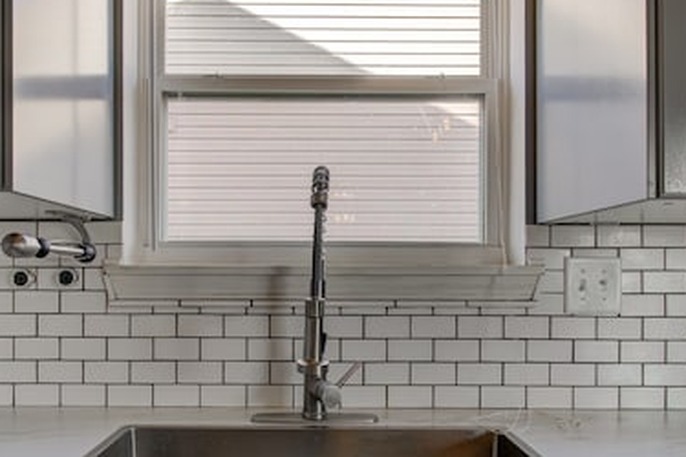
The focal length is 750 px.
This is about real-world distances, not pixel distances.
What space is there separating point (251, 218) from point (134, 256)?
0.86 ft

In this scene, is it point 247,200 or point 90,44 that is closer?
point 90,44

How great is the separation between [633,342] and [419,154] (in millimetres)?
588

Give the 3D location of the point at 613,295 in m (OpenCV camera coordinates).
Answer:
(0.54, 0.14, 1.53)

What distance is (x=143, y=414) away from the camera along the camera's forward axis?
4.73 ft

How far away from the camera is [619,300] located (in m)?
1.53

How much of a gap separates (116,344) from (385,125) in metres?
0.73

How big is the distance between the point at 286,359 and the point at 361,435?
250mm

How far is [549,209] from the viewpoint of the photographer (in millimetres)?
1465

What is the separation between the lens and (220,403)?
1.51 metres

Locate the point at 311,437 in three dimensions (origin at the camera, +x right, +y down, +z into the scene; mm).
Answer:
(-57, 383, 1356)

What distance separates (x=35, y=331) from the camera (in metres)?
1.50

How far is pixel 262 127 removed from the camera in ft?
5.37

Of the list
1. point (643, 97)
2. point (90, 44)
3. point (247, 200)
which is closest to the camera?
point (643, 97)

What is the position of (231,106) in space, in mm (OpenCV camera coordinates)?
(-244, -263, 1642)

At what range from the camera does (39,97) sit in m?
1.13

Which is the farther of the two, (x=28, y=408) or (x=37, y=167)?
(x=28, y=408)

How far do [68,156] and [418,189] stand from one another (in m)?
0.73

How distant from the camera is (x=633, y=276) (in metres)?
1.55

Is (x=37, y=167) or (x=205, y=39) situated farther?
(x=205, y=39)

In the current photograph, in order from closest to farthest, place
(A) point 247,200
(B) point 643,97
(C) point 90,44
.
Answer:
(B) point 643,97 → (C) point 90,44 → (A) point 247,200

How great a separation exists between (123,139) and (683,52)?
3.36 feet

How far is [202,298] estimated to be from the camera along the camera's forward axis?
149 centimetres
